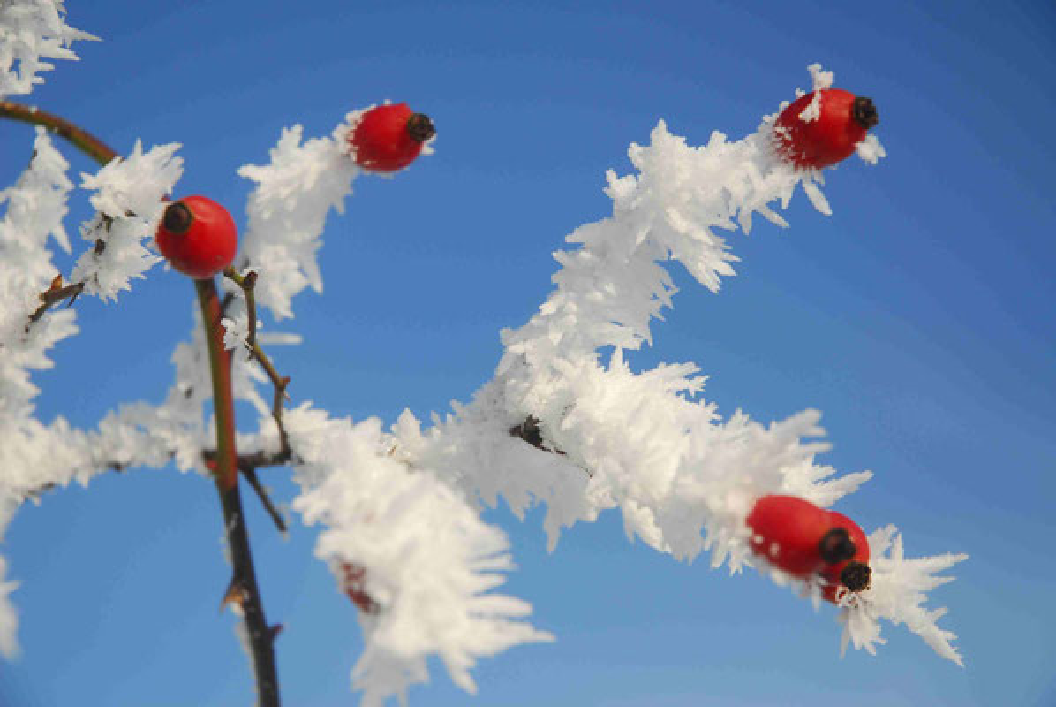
Operator: Compute the real length of the bare twig seen at (264,497). I need it in millimeters. Roughly is fine.
Robot: About 12 millimetres, I think.
Operator: how long is the frozen plant stem seen at (262,356) actually, not in the image
I need it in millimeters. Roughly is fine.
Robot: About 30 millimetres.
Operator: Width across the frozen plant stem seen at (262,356), please. I need it in millimeters. Roughly is fine.
Robot: I'd say 2 millimetres.
Operator: Determine the physical width of the glossy red fruit seen at (823,128). I need it in millimeters. Roughly is fine.
Robot: Just about 12 millimetres.
